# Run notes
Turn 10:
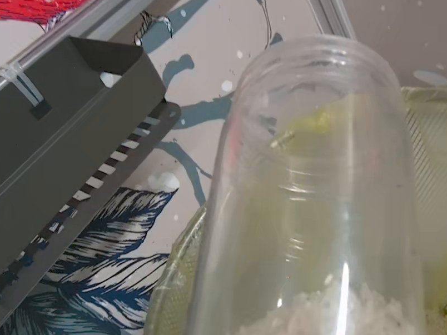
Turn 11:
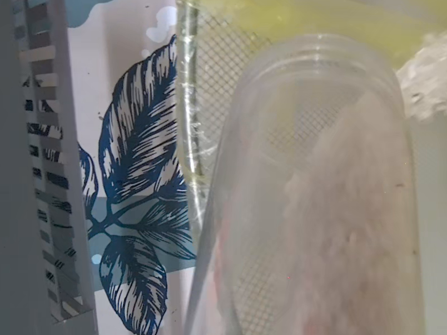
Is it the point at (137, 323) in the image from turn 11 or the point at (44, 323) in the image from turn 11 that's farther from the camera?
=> the point at (137, 323) in the image from turn 11
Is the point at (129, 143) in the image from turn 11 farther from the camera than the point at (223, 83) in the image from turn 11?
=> yes
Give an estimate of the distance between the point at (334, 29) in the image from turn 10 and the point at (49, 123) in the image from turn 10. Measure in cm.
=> 50.4 centimetres
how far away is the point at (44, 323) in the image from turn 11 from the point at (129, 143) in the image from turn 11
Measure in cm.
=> 20.3 centimetres
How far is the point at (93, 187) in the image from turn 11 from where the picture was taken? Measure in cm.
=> 39.3 centimetres
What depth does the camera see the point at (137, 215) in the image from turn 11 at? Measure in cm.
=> 41.2 centimetres
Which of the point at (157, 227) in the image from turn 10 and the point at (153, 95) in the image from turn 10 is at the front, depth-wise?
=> the point at (153, 95) in the image from turn 10
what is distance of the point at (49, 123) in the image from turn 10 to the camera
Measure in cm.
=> 39.0 centimetres
